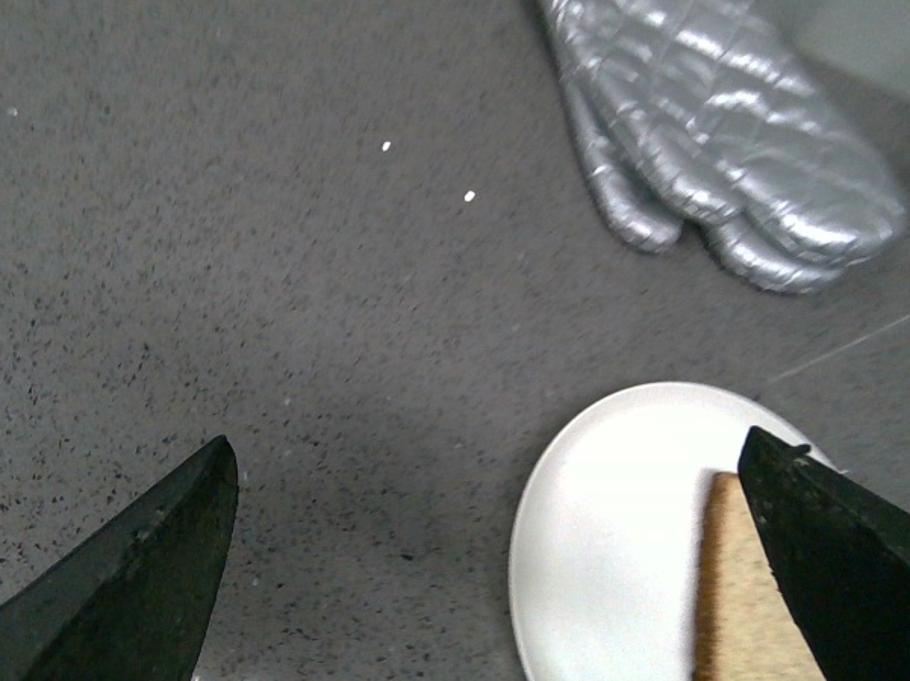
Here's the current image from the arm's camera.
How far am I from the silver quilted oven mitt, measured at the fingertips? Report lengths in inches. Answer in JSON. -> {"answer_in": 13.1}
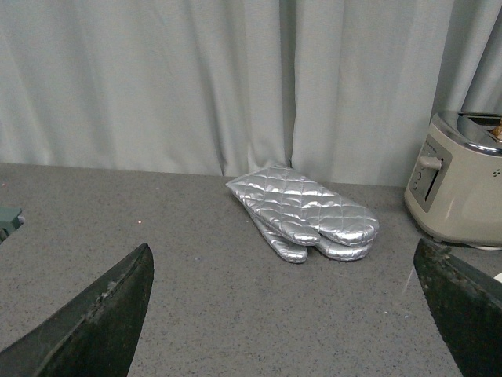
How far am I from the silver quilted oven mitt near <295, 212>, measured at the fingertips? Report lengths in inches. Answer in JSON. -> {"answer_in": 17.6}
